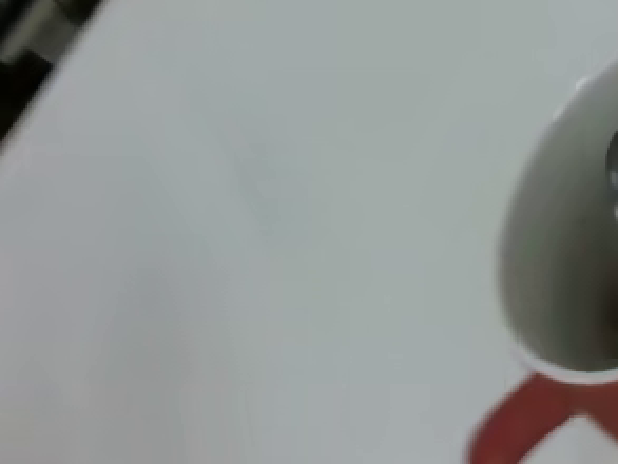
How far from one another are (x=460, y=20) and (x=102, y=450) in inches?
9.57

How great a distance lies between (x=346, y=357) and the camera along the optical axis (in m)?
0.45

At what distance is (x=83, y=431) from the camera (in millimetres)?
591

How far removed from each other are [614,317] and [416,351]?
16.0 centimetres

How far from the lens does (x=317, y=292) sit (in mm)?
489

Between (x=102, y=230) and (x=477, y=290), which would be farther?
(x=102, y=230)

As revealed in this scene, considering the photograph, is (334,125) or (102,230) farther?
(102,230)

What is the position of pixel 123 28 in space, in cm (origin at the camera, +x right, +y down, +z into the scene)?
(-11.4, -12.5, 80.3)

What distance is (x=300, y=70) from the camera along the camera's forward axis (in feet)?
1.92

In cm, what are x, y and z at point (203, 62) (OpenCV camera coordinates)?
(-5.5, -8.9, 67.9)

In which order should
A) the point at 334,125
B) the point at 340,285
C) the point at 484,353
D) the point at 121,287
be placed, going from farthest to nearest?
the point at 121,287
the point at 334,125
the point at 340,285
the point at 484,353

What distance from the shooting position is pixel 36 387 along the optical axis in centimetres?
65.5

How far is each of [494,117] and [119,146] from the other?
0.32 m

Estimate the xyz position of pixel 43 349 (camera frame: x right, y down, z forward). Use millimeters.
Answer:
(-136, 60, 673)

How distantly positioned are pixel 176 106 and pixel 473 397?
1.100ft

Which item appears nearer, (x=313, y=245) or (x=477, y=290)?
(x=477, y=290)

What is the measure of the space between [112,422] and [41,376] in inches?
3.91

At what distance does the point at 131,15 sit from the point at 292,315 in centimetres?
36.0

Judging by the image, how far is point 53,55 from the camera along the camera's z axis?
1.33m

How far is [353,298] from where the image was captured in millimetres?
468

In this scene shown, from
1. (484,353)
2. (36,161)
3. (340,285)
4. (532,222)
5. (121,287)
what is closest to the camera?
(532,222)

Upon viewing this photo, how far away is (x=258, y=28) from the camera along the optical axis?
2.116 feet

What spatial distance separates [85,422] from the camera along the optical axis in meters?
0.59
